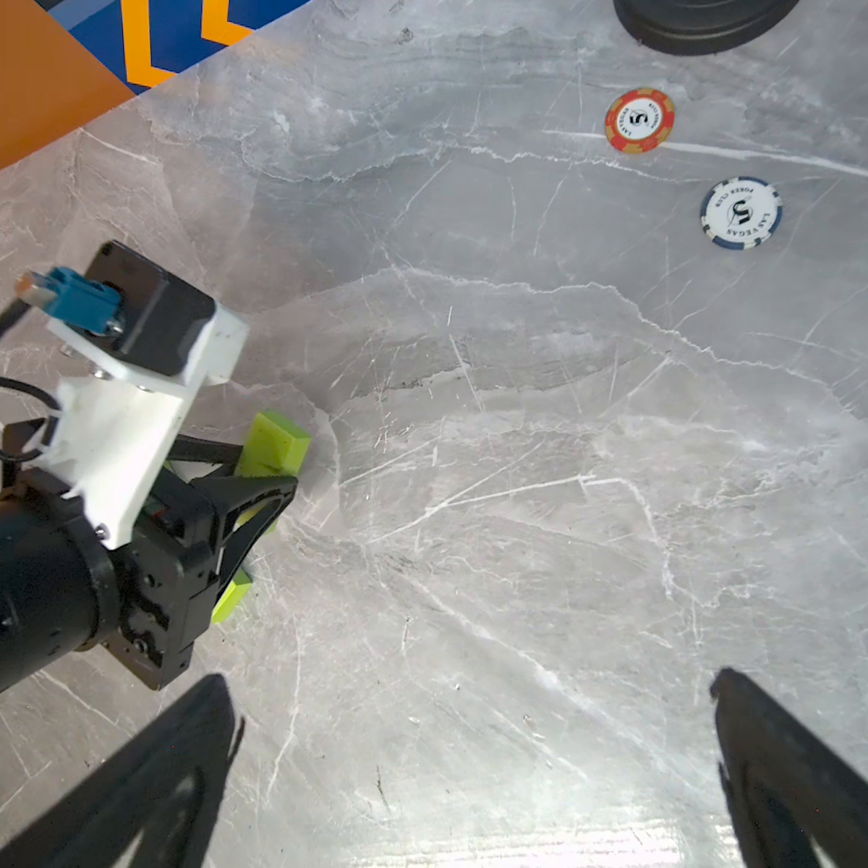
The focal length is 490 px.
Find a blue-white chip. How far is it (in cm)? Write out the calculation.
Pixel: (738, 213)
Endpoints: (737, 249), (745, 176)
Span in pixels = √((745 - 737)² + (249 - 176)²) = 73 px
Actual span ≈ 4.0 cm
Distance = focal length · actual span / span in pixels = 490 · 4.0 / 73 = 26.8 cm
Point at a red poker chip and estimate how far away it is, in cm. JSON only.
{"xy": [640, 121], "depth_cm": 29.7}
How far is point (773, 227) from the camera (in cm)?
26.3
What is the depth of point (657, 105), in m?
0.30
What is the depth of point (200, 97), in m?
0.42
